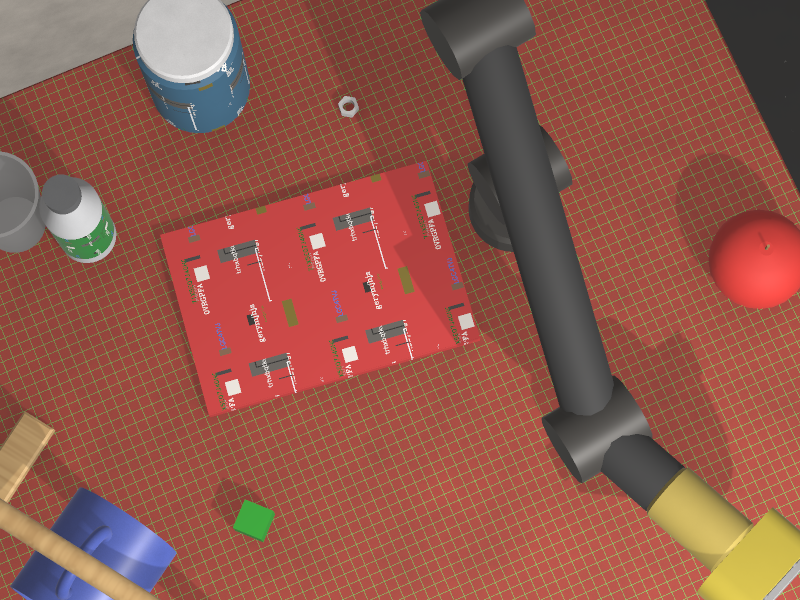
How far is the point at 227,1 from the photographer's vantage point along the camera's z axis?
228.4 centimetres

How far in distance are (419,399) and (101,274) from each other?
0.297 m

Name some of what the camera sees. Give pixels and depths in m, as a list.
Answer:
- nut (347,100): 1.811 m
- mug (100,542): 1.497 m

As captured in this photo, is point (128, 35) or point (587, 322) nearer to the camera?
point (587, 322)

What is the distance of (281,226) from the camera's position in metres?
1.782

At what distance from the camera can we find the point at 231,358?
1758 mm

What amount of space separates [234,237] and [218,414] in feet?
0.507

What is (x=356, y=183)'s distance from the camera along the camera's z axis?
1790 millimetres

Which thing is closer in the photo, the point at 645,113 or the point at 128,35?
the point at 645,113

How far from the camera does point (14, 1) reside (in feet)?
6.720

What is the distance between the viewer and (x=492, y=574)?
1.729 meters

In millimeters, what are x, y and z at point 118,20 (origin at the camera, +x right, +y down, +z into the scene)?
(-302, -300, 2205)

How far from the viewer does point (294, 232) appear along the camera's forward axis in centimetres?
178.1

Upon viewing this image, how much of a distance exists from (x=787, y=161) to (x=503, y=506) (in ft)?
3.199

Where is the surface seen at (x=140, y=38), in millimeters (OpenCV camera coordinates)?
(-211, -213, 1673)

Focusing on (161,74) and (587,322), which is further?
(161,74)

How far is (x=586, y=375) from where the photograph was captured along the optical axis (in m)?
1.558

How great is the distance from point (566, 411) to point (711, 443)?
229 millimetres
